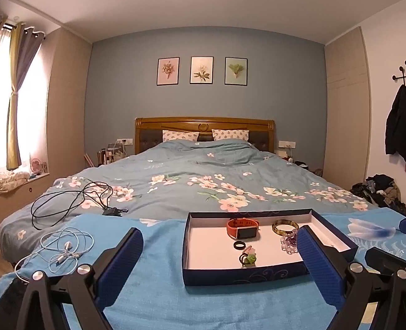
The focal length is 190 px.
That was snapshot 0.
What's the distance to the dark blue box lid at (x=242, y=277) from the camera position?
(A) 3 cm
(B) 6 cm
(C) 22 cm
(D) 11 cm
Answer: C
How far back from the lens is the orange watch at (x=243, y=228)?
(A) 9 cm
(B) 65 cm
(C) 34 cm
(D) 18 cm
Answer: C
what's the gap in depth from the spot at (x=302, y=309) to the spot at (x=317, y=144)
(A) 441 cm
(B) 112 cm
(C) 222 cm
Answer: C
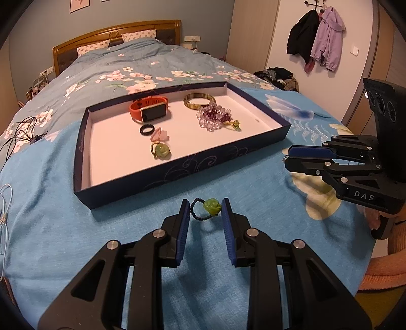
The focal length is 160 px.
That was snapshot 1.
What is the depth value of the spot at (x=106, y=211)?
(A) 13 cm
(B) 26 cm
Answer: A
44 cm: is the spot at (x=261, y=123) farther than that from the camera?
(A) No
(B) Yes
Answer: A
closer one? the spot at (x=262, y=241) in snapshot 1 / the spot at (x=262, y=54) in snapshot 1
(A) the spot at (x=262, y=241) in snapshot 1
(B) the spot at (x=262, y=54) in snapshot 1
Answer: A
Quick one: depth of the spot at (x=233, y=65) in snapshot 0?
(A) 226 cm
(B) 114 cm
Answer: A
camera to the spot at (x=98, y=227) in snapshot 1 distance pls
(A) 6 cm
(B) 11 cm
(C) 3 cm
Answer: B
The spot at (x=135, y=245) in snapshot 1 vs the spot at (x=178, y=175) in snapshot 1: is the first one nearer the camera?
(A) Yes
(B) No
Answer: A
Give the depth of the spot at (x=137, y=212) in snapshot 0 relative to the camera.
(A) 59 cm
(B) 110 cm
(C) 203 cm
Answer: A
